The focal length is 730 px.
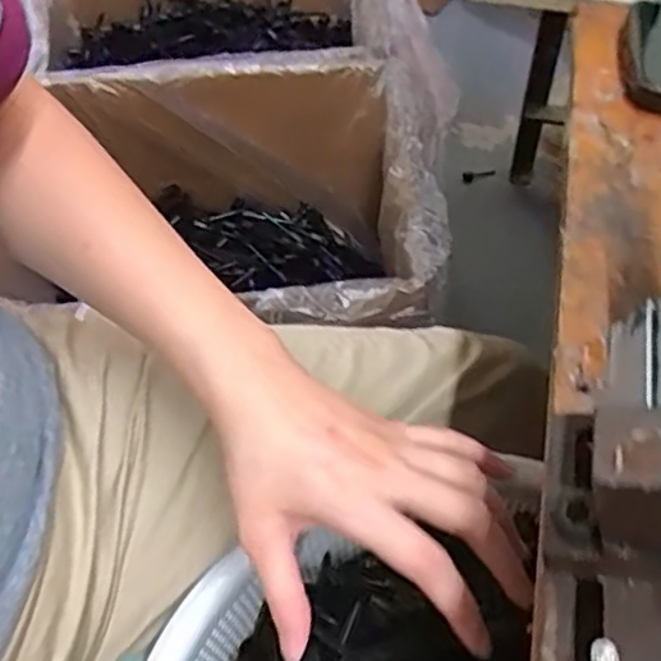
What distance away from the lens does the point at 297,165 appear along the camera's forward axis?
2.853ft

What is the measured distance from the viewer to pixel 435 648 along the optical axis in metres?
0.367

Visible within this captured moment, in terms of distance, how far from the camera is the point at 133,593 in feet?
1.337

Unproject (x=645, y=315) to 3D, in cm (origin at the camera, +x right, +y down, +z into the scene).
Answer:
(9.1, -0.4, 20.7)

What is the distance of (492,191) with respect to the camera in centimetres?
126.8

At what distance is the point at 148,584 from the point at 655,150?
343mm

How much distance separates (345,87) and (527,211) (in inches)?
21.83

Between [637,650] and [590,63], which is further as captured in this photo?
[590,63]

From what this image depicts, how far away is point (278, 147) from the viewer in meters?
0.846

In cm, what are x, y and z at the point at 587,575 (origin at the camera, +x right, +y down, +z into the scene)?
(7.5, 7.1, 21.2)

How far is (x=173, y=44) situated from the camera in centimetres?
99.3

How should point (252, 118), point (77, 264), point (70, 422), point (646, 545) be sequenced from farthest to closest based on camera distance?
point (252, 118) → point (70, 422) → point (77, 264) → point (646, 545)

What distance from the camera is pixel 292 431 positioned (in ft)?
1.079

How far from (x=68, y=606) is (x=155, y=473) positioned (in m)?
0.080

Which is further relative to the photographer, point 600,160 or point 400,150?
point 400,150

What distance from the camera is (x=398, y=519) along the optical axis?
1.034ft

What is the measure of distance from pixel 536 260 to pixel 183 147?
0.635m

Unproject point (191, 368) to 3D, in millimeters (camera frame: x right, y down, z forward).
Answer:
(-64, 17, 344)

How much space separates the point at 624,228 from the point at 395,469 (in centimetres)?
14.6

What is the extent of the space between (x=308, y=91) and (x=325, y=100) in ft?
0.068

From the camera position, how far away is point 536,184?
4.090 feet

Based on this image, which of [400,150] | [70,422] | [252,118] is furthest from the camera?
[252,118]

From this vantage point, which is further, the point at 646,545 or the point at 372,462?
the point at 372,462
